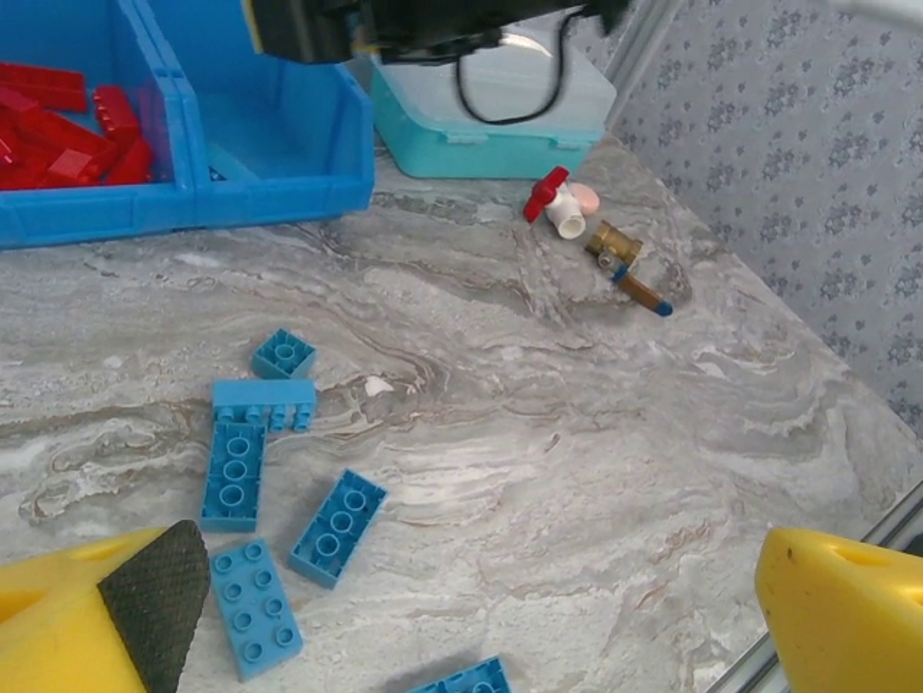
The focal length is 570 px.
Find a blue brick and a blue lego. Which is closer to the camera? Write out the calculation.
Blue brick: pixel (322, 555), depth: about 32.3 cm
Blue lego: pixel (286, 357), depth: about 40.7 cm
Depths: 32.3 < 40.7
Closer to the camera: blue brick
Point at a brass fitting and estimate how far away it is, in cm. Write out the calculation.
Location: (610, 238)
Endpoints: (593, 234), (635, 258)
Size in pixels = sqrt((635 - 593)^2 + (258 - 234)^2) = 48 px
Physical size: about 5.3 cm
Distance from the camera = focal length * physical size / size in pixels = 570 * 5.3 / 48 = 62.9 cm
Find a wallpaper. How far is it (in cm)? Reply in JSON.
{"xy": [776, 111], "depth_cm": 76.9}
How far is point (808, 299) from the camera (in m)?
0.79
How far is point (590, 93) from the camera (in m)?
0.64
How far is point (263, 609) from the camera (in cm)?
29.7
